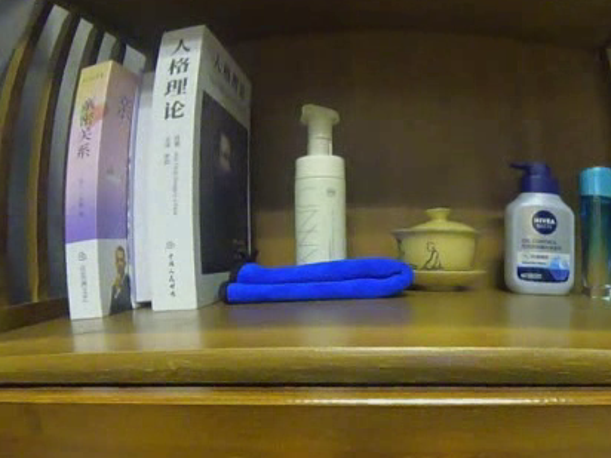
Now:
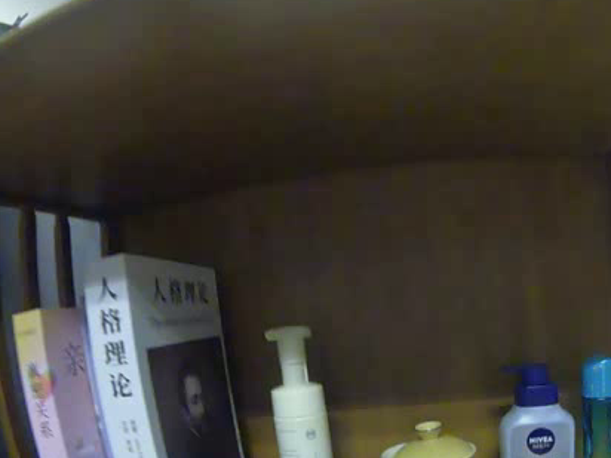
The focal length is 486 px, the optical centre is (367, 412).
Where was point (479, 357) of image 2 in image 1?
[484, 178]
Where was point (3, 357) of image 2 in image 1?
[53, 114]
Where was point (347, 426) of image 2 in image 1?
[354, 227]
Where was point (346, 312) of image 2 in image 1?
[365, 129]
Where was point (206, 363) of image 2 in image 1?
[237, 139]
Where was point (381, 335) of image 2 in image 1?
[395, 150]
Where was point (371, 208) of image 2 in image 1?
[397, 56]
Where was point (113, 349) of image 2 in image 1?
[175, 84]
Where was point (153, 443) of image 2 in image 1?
[190, 162]
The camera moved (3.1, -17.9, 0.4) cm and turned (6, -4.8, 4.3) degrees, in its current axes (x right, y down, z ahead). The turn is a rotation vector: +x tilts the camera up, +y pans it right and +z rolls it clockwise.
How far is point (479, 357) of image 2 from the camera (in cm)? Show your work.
In image 1: (484, 178)
Lens distortion: too large to triangulate
Depth ~ 44.2 cm
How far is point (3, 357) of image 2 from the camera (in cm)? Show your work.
In image 1: (53, 114)
Lens distortion: too large to triangulate
Depth ~ 29.4 cm
